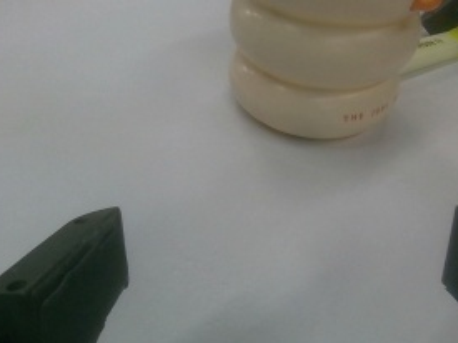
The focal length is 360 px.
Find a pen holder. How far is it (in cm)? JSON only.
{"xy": [325, 67], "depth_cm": 16.9}
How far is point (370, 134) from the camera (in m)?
0.218
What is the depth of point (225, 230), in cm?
16.6
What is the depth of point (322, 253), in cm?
16.0
